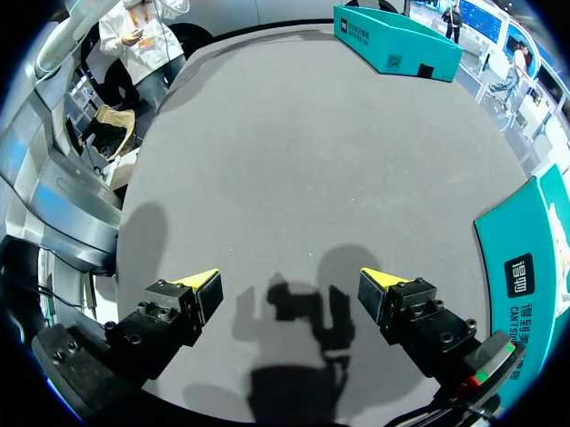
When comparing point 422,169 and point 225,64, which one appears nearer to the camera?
point 422,169

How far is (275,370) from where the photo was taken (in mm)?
170

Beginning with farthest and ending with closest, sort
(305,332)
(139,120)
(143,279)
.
(139,120) > (143,279) > (305,332)

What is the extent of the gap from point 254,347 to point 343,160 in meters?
0.274

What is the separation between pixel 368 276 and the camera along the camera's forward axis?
0.327 feet

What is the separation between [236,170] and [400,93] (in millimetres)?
387

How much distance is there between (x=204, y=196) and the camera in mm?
271

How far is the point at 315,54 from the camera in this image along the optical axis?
40.9cm

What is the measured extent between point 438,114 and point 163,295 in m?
0.506

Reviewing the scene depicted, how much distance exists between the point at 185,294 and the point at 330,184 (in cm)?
21.9

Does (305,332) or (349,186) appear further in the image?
(349,186)

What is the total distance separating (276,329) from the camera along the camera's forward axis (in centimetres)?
19.1

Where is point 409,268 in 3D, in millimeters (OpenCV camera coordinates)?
(150, 69, 192)

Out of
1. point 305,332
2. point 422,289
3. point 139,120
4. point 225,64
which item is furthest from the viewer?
point 139,120

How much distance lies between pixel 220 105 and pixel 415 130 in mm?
399

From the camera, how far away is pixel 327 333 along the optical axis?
18.1cm

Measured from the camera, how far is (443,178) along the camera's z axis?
0.225 m

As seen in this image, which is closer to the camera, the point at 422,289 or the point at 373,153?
the point at 422,289

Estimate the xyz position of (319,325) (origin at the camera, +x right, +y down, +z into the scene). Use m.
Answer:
(0.038, 0.126, 0.187)

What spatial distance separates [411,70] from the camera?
12.43 inches

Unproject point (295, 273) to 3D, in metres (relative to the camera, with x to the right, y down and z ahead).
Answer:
(0.011, 0.069, 0.213)

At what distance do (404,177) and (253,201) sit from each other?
0.218m

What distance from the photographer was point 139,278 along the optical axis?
0.766 feet
